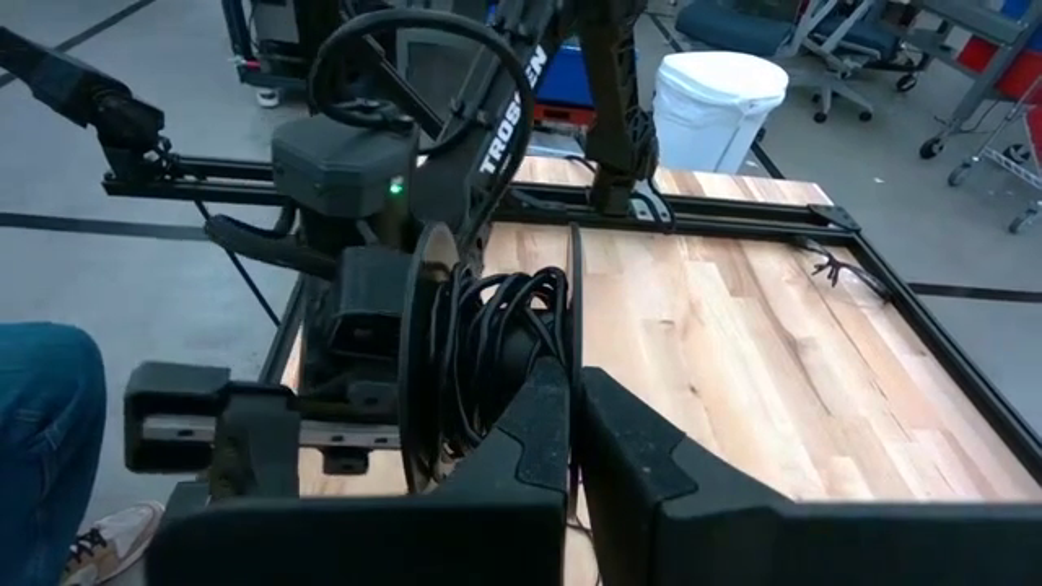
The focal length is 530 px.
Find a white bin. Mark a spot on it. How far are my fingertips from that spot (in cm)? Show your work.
Where the fingertips would meet: at (574, 385), depth ≈ 10.9 cm
White bin: at (718, 88), depth ≈ 166.0 cm
Forward = object depth - fingertip depth = 166.0 - 10.9 = 155.1 cm
Right of the fingertips ≈ 60.8 cm
Down from the fingertips ≈ -67.4 cm
Total distance = √(forward² + right² + down²) = √(155.1² + 60.8² + (-67.4)²) = 179.7 cm
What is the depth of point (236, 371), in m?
1.37
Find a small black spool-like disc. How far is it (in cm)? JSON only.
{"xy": [435, 254], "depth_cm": 12.9}
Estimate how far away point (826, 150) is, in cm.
291.0
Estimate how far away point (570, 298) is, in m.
0.12
